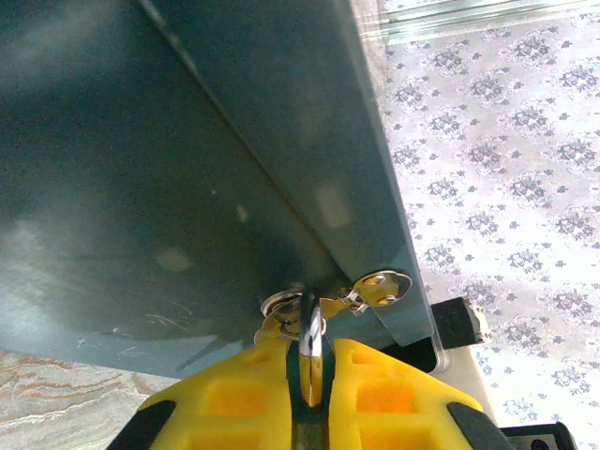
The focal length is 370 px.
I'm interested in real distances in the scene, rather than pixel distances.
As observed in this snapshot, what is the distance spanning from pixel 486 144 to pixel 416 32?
246 millimetres

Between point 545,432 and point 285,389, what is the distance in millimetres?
130

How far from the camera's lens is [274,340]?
0.090 meters

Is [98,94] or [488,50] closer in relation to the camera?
[98,94]

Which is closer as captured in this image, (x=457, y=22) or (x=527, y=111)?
(x=527, y=111)

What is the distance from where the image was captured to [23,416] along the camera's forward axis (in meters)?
0.128

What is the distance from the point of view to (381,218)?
63mm

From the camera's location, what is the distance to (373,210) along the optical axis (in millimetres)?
61

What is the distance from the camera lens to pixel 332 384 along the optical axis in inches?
2.97

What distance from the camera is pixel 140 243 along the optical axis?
61mm

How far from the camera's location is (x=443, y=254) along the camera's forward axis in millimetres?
634

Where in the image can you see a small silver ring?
(382, 286)

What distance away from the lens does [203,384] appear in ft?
0.228

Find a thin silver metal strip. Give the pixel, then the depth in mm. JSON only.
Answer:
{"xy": [311, 339], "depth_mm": 75}

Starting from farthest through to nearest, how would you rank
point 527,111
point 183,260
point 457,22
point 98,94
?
point 457,22, point 527,111, point 183,260, point 98,94

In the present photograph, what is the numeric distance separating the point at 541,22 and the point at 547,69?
0.082 meters

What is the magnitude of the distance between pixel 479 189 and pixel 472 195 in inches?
0.59

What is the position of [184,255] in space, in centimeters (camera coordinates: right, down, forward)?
(-2.2, 0.5, 6.7)

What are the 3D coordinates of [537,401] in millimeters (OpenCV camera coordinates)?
(360, 272, 562)
